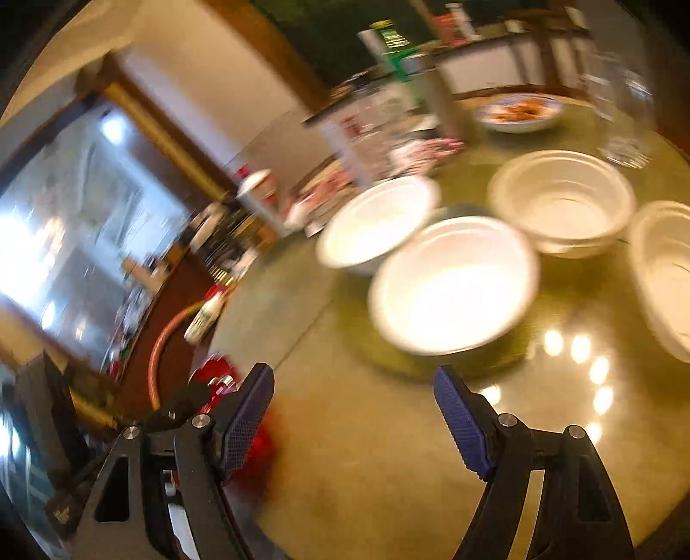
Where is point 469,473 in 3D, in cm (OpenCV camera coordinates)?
(9.4, 14.2, 16.4)

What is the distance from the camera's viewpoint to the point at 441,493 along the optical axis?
0.544ft

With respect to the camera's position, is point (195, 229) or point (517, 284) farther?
point (195, 229)

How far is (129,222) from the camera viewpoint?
1070 mm

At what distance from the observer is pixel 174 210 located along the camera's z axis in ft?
4.750

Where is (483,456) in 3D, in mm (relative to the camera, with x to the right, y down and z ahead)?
(39, 48, 62)

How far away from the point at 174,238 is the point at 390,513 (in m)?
1.610

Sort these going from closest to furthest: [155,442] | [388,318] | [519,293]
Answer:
[155,442], [519,293], [388,318]

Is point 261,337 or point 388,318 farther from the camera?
point 261,337

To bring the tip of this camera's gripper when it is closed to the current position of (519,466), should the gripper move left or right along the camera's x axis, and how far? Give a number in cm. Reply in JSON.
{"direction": "right", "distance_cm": 4.5}

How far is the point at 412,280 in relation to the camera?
23.9cm

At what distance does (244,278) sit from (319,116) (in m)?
1.314

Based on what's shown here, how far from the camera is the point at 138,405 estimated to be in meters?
0.837

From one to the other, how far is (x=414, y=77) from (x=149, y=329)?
138.9 cm

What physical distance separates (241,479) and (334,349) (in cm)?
23.2

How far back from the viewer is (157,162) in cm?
119.2

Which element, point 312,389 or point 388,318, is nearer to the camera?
point 388,318

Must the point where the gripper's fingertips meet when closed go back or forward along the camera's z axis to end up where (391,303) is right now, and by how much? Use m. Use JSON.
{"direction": "forward", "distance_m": 0.093}

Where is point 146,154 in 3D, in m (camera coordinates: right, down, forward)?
(-1.325, -0.919, 1.132)

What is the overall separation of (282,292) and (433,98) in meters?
0.459

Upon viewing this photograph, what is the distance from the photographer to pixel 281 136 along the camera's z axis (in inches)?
59.35

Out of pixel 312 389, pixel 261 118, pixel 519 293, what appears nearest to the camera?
pixel 519 293

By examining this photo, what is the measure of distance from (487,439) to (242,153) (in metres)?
2.094

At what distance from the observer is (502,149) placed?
13.54 inches

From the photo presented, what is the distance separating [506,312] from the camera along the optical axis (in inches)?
6.23

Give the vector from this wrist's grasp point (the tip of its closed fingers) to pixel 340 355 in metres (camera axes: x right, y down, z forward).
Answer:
(-0.016, 0.034, 0.190)

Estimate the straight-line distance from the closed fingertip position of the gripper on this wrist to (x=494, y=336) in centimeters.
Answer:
9.1
